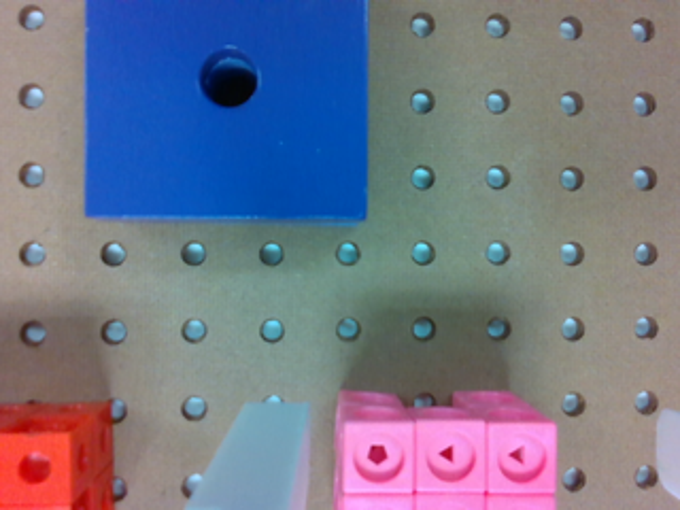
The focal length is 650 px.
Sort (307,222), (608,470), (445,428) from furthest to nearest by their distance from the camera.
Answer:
(608,470) → (307,222) → (445,428)

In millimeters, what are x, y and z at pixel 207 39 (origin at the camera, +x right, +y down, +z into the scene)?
(-38, -61, 185)

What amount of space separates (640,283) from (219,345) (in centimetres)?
14.4

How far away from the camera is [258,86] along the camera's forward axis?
0.186 meters

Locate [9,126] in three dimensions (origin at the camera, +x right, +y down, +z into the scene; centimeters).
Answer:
(-10.6, -4.1, 21.1)

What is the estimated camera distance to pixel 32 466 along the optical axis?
0.580 feet

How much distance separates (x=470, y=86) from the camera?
0.220 meters

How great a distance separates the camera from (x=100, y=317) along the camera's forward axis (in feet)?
0.697

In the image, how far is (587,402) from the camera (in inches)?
8.76

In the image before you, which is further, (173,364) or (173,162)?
(173,364)

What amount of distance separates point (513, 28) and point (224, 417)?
0.531 feet

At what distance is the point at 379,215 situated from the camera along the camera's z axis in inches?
8.58

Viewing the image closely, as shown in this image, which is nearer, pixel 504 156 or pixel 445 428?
pixel 445 428

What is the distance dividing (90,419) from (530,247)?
0.489 ft

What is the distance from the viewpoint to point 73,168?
0.696ft

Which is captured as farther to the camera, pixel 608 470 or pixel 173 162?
pixel 608 470

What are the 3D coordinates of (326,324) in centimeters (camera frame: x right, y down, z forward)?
(-0.5, 2.3, 21.7)

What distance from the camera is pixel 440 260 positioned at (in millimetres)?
219

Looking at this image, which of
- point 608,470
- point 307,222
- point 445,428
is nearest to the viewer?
point 445,428

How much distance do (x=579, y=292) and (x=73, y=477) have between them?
16.6cm

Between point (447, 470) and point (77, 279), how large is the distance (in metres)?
0.129

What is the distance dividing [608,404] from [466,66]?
0.407 ft

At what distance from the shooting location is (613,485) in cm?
22.3
